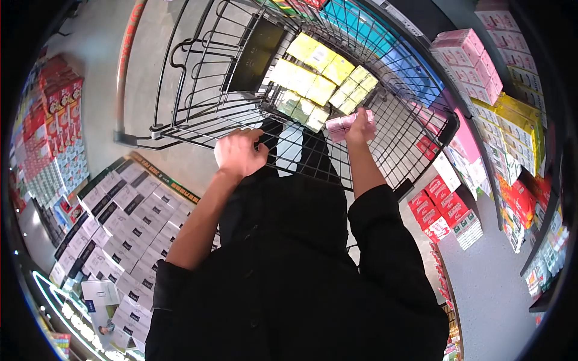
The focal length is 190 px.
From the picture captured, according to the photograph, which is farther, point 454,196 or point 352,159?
point 454,196

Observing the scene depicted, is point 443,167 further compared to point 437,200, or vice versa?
point 437,200

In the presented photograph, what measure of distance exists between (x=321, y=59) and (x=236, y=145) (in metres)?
0.360

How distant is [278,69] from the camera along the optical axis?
490 mm

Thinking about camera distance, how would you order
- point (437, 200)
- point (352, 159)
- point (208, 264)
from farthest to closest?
1. point (437, 200)
2. point (352, 159)
3. point (208, 264)

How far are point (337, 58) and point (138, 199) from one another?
5.098ft

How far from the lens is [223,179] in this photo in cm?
33.3

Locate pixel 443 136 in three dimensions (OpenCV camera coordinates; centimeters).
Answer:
(39.3, -12.2, 34.5)

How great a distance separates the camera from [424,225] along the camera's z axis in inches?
39.78

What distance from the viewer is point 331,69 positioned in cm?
45.4

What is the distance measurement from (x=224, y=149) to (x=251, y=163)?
62 mm

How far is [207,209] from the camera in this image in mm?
299

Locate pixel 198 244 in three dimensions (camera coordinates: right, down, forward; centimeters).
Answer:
(-14.8, 9.7, 25.8)

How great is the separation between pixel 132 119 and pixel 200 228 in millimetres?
1359

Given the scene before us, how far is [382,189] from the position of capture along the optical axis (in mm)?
313

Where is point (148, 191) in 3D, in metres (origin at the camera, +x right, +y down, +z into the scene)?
(-1.137, 0.064, 1.156)

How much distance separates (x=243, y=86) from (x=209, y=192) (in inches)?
12.56

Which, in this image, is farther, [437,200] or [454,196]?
[437,200]

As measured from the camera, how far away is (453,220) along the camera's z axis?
807 millimetres

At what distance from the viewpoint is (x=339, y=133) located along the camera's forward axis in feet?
1.774

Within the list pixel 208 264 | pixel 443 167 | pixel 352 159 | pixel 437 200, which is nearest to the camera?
pixel 208 264

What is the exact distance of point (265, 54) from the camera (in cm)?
42.1

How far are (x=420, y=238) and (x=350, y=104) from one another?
60.62 inches
